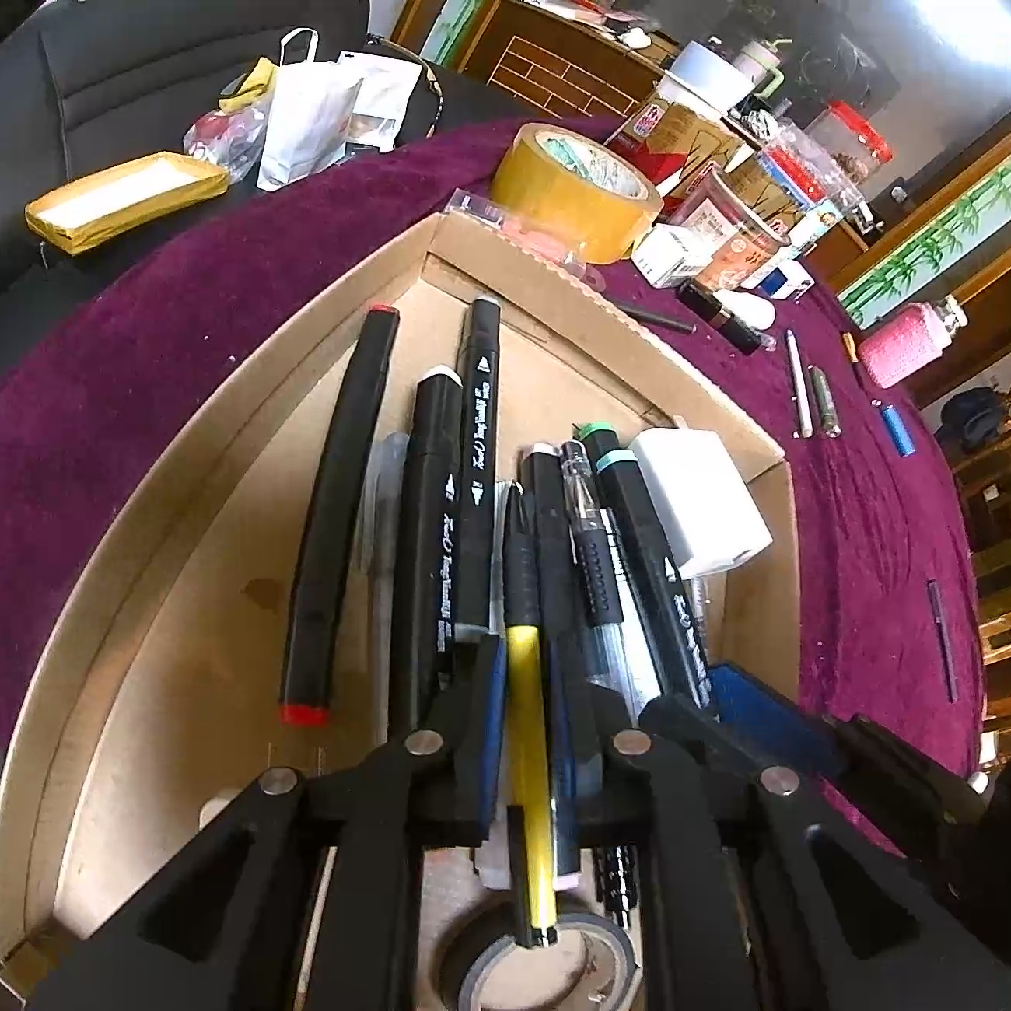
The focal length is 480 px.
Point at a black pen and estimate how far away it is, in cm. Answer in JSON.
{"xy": [428, 486], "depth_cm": 13.2}
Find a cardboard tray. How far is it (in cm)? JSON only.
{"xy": [147, 714], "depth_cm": 8.9}
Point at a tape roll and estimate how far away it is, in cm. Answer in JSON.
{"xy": [562, 180], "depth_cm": 22.3}
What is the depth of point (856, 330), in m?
0.577
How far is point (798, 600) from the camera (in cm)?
17.6
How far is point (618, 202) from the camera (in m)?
0.233
